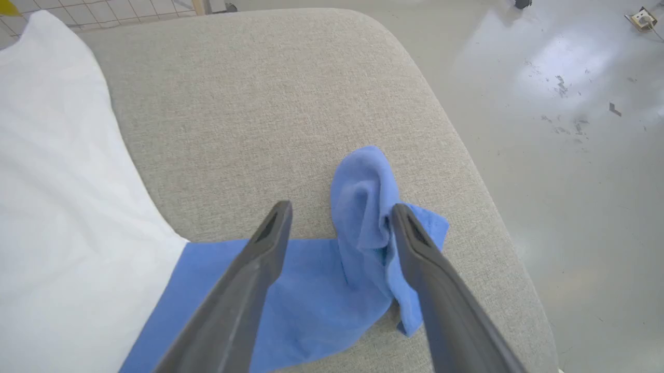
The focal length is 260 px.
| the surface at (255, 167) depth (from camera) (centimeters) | 21.1 |
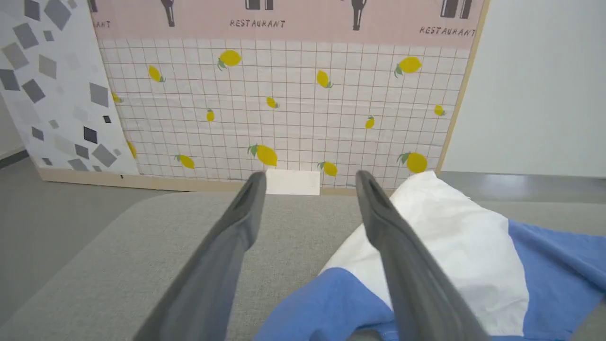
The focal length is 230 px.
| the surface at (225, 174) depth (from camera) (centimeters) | 100.7 |
